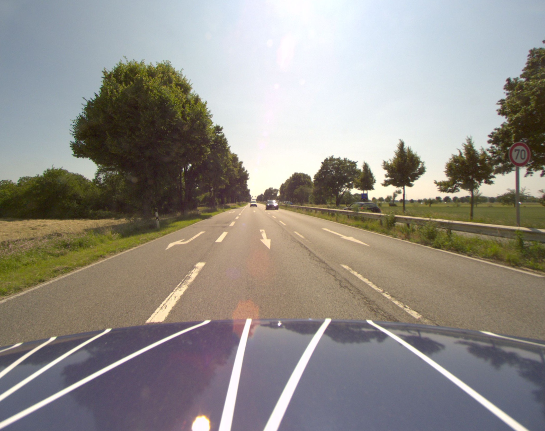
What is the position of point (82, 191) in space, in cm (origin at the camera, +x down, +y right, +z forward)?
(-416, -3326, 3749)

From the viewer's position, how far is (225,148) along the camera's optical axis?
24.9 meters

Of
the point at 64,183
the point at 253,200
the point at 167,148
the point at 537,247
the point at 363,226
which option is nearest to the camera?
the point at 537,247

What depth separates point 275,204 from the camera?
131 ft

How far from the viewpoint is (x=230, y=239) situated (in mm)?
10324

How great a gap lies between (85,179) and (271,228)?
45.7m

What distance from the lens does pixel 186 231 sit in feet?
44.4

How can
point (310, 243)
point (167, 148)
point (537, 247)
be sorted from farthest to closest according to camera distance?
point (167, 148)
point (310, 243)
point (537, 247)

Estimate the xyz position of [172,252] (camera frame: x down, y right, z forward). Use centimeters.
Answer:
(126, -343, 772)

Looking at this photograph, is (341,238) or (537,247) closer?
(537,247)

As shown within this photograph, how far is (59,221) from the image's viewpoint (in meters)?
28.6

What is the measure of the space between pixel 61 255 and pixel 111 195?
123ft

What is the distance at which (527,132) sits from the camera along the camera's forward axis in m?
15.6

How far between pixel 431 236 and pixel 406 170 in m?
29.1

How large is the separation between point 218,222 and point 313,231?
8.80 m

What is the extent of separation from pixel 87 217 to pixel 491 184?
167 feet

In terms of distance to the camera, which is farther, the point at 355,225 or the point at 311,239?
the point at 355,225

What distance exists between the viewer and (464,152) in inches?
1016

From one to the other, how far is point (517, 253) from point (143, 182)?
65.6 ft

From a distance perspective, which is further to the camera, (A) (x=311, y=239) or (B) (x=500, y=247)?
(A) (x=311, y=239)

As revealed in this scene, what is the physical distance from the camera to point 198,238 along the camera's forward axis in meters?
10.7

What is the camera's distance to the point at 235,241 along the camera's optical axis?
390 inches

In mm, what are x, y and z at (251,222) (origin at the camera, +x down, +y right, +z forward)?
(498, -1725, 18061)
